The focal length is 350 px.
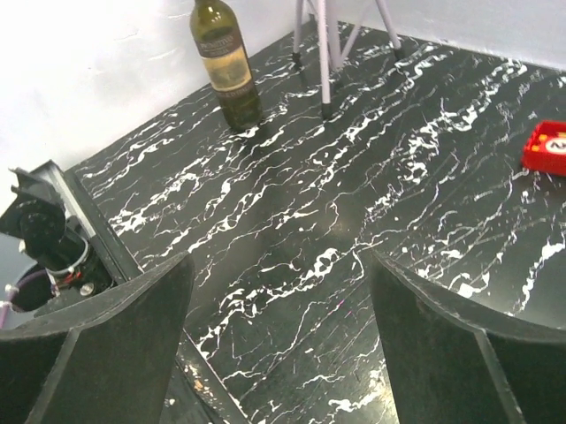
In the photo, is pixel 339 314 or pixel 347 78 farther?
pixel 347 78

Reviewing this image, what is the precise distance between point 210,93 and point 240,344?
1.872ft

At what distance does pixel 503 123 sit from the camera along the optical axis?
1.697 feet

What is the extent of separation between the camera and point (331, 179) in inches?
20.45

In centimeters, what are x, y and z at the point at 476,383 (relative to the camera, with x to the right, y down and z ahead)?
(3.8, 3.3, 6.7)

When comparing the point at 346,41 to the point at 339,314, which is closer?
the point at 339,314

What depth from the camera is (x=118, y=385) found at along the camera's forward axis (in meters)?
0.082

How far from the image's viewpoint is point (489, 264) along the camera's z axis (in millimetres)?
385

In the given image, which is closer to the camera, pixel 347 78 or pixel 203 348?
pixel 203 348

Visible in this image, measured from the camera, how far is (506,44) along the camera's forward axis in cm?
61.2

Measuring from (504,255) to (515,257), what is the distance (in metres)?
0.010

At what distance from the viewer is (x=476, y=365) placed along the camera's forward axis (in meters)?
0.067

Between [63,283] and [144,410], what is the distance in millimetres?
486

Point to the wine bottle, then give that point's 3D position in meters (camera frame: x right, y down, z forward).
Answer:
(225, 61), at (-0.090, -0.241, 0.539)

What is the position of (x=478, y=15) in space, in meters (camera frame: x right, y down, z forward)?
(0.352, -0.362, 0.620)

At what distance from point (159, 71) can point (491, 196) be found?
0.694m

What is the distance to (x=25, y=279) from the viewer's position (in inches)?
20.81

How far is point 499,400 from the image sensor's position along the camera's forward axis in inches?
2.46
